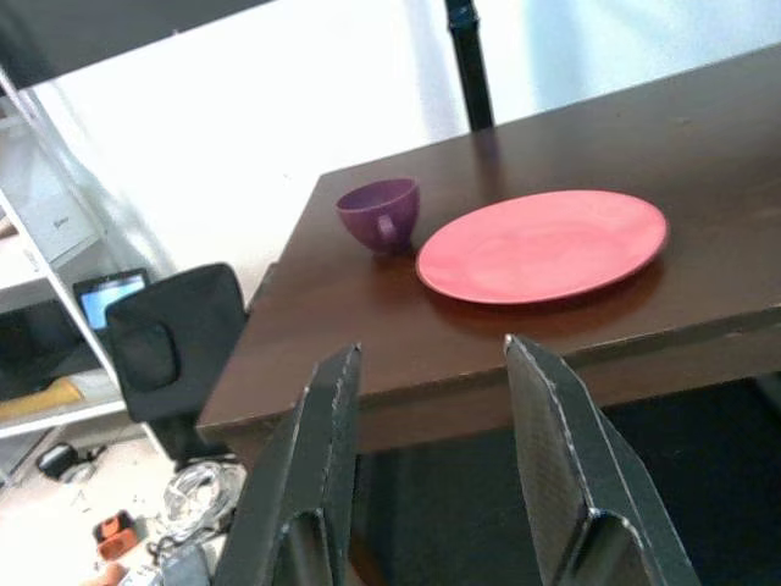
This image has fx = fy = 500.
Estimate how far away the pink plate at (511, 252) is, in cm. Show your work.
Real span ≈ 21.8 cm
Opposite edges: (416, 270), (667, 225)
Apparent span = sqrt((667 - 416)^2 + (270 - 225)^2) = 255 px
Distance from the camera = focal length * real span / apparent span = 500 * 21.8 / 255 = 42.7 cm
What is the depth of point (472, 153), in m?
0.793
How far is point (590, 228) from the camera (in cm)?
46.7
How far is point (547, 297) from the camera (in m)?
0.385
